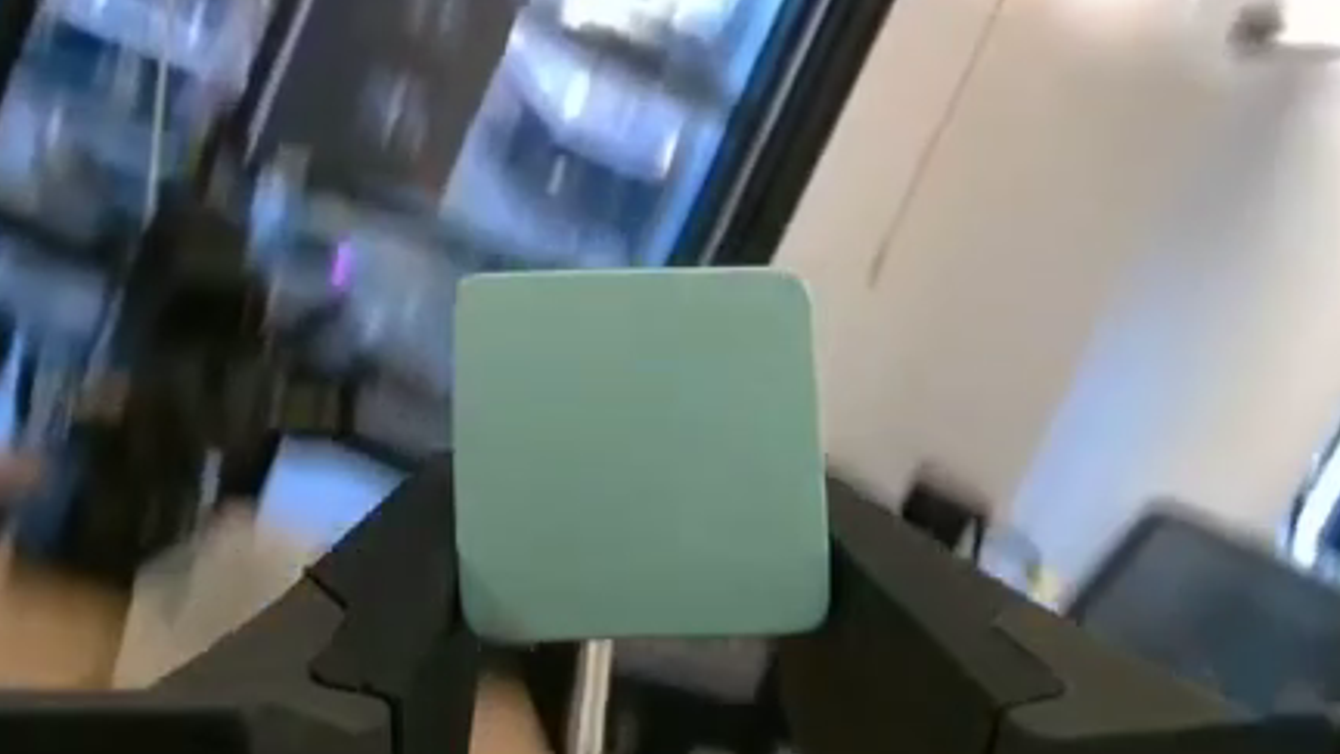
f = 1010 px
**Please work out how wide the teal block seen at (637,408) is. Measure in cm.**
3.0 centimeters

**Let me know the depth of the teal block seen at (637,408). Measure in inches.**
3.3 inches

